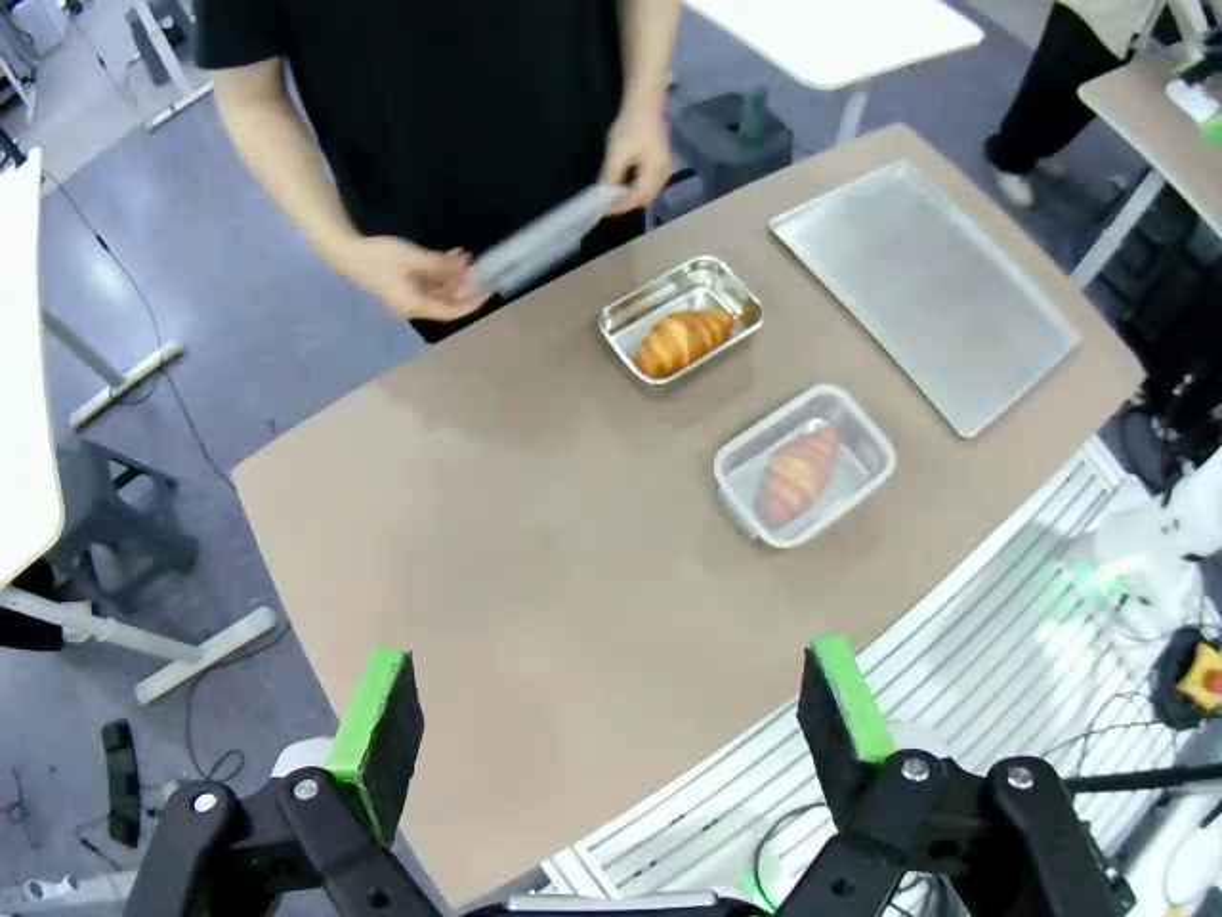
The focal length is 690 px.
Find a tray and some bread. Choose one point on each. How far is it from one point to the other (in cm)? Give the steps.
Tray: at (867, 453), depth ≈ 76.7 cm
Bread: at (680, 339), depth ≈ 80.8 cm
Gap in the image plane ≈ 25.5 cm
Depth gap = 80.8 − 76.7 = 4.1 cm
Total distance = √(gap in the image plane² + depth gap²) = √(25.5² + 4.1²) = 25.8 cm
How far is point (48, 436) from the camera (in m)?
0.837
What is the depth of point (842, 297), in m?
0.880
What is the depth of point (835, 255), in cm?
91.7
